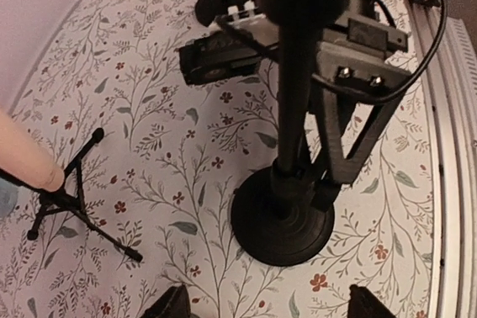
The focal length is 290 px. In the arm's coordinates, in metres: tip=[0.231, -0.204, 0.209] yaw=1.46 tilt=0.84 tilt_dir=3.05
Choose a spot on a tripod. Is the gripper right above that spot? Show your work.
Tripod: pixel (74, 203)
Going straight down, the gripper lands at: (273, 281)
Offset right in the picture ≈ -0.240 m
Offset up in the picture ≈ 0.073 m
Picture right, in the arm's axes = (cos(yaw), sin(yaw)) = (cos(1.46), sin(1.46)) = (0.111, 0.994)
Picture up, in the arm's axes = (-sin(yaw), cos(yaw)) = (-0.994, 0.111)
Move = offset right · picture right + offset up · picture up = -0.240 · (0.111, 0.994) + 0.073 · (-0.994, 0.111) = (-0.099, -0.230) m
Goal = tip + move = (0.231, -0.204) + (-0.099, -0.230) = (0.132, -0.434) m
Length of the move = √((-0.099)² + (-0.230)²) = 0.250 m
Lined up (within 0.02 m)? 0.250 ≥ 0.02, so no
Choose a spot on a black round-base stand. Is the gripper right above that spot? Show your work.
Black round-base stand: pixel (283, 221)
Going straight down, the gripper lands at: (273, 281)
Offset right in the picture ≈ 0.011 m
Offset up in the picture ≈ 0.063 m
Picture right, in the arm's axes = (cos(yaw), sin(yaw)) = (cos(1.46), sin(1.46)) = (0.111, 0.994)
Picture up, in the arm's axes = (-sin(yaw), cos(yaw)) = (-0.994, 0.111)
Move = offset right · picture right + offset up · picture up = 0.011 · (0.111, 0.994) + 0.063 · (-0.994, 0.111) = (-0.061, 0.018) m
Goal = tip + move = (0.231, -0.204) + (-0.061, 0.018) = (0.170, -0.186) m
Length of the move = √((-0.061)² + 0.018²) = 0.064 m
Lined up (within 0.02 m)? 0.064 ≥ 0.02, so no
